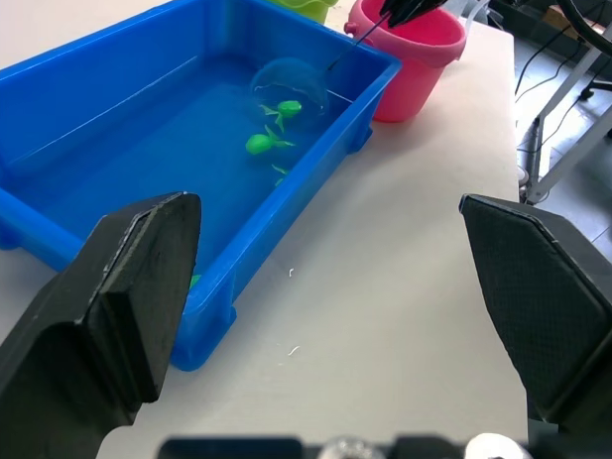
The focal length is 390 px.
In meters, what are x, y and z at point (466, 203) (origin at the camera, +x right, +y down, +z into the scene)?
(0.040, -0.006, 0.096)

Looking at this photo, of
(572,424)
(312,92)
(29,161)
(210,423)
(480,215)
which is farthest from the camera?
(312,92)

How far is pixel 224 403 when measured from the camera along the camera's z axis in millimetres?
180

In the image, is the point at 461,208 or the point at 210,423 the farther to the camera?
the point at 210,423

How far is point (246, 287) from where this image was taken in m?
0.227

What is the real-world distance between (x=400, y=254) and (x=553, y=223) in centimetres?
20.3

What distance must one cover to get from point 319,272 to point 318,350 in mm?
52

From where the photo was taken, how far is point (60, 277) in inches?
2.25

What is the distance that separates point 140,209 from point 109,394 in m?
0.032

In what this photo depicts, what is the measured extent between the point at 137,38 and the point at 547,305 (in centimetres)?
29.7

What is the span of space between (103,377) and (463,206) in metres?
0.085

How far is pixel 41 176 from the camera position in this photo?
0.239 metres

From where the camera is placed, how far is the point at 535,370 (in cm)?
7.0

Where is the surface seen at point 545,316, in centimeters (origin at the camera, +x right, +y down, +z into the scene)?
(4.1, 1.5, 6.7)

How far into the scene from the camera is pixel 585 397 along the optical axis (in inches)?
2.40

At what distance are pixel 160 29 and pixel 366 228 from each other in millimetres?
213

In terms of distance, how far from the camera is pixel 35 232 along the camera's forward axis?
141 millimetres

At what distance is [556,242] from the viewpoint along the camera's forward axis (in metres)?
0.066

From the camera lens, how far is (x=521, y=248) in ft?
0.239

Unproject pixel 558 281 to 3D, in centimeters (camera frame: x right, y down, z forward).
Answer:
(4.2, 0.8, 6.3)

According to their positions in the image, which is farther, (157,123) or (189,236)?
(157,123)

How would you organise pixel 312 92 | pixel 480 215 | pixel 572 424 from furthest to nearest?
1. pixel 312 92
2. pixel 480 215
3. pixel 572 424
